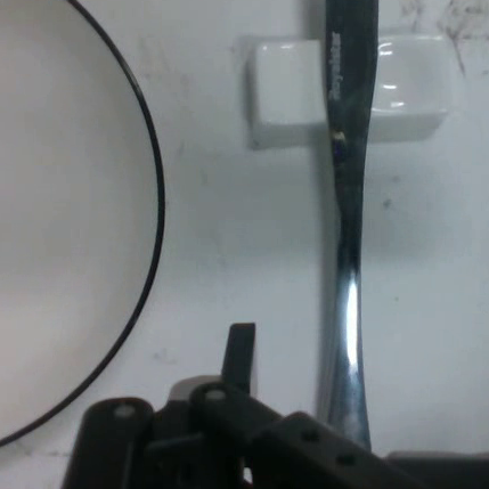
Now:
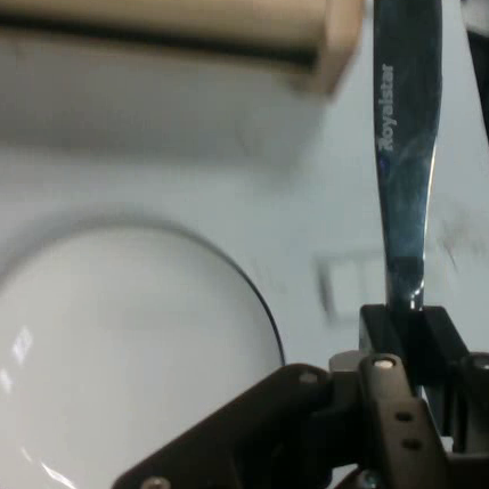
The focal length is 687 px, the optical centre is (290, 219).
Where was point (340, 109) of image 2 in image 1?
out of view
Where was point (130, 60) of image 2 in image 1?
out of view
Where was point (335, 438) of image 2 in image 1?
moved
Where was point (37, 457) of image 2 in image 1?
out of view
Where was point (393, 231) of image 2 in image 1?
moved
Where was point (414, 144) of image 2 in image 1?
moved
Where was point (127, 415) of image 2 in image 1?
out of view
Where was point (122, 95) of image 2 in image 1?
out of view
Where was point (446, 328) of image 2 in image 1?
on the gripper
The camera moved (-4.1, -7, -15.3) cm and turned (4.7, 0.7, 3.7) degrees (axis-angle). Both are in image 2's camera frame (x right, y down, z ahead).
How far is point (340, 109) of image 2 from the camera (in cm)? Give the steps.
In image 1: out of view, so can't triangulate
Depth by eye ≈ 43.0 cm
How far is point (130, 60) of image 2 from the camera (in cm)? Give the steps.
In image 1: out of view, so can't triangulate
Depth by eye ≈ 42.4 cm
